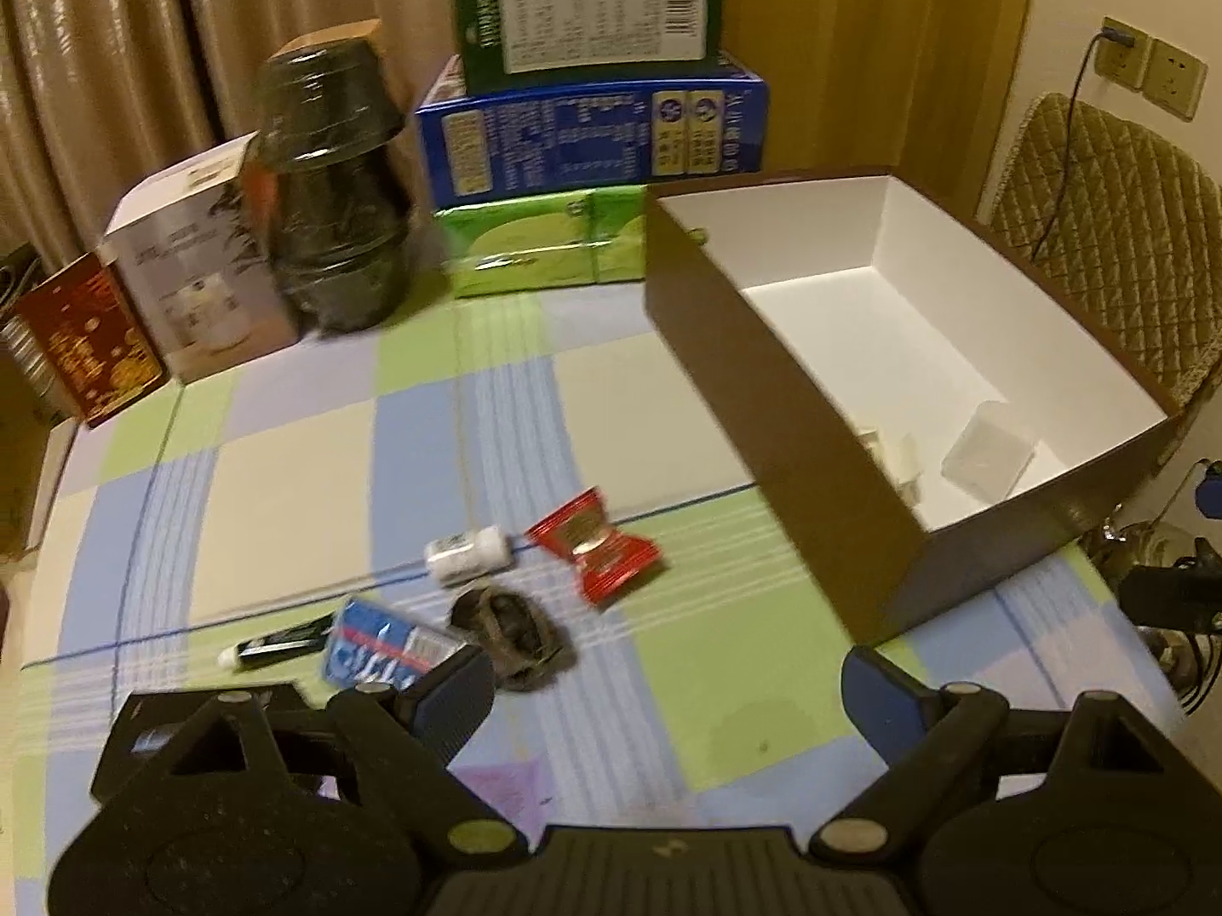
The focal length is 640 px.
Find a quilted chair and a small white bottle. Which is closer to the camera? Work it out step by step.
Quilted chair: at (1133, 239), depth ≈ 59.4 cm
Small white bottle: at (469, 554), depth ≈ 35.9 cm
Comparison: 35.9 < 59.4
Closer: small white bottle
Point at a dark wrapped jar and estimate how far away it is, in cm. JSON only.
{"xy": [337, 205], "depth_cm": 41.9}
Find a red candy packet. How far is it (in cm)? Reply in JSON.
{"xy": [597, 546], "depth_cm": 35.7}
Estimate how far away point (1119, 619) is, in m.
0.350
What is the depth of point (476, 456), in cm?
43.0
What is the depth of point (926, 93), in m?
0.702
